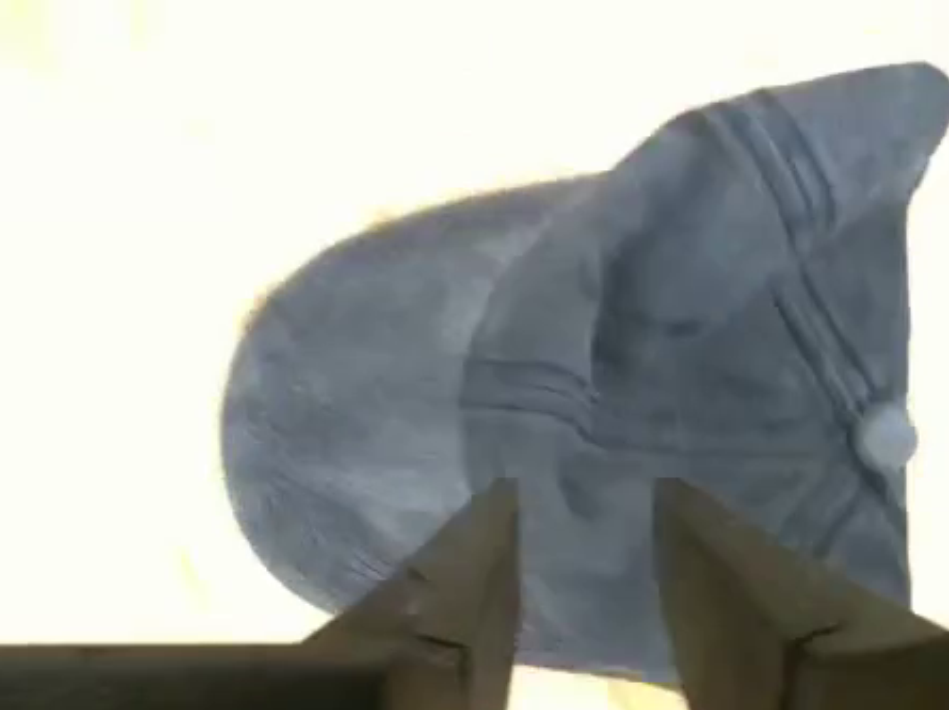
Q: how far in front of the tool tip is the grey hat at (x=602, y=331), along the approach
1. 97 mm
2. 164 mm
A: 1
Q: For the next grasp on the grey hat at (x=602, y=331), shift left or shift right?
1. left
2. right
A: 2
